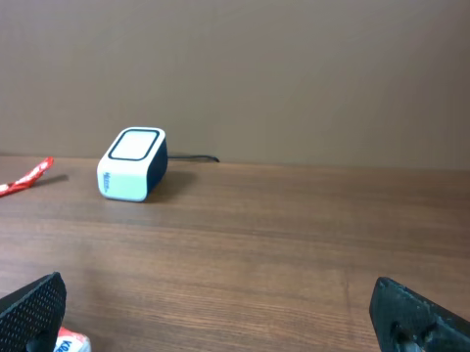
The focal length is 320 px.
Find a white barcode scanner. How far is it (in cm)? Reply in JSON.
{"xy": [133, 162], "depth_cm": 50.1}
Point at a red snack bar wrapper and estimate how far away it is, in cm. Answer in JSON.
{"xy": [2, 190], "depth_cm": 56.0}
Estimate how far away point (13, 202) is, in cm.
53.1
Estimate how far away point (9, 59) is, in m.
0.62
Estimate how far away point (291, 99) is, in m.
0.56
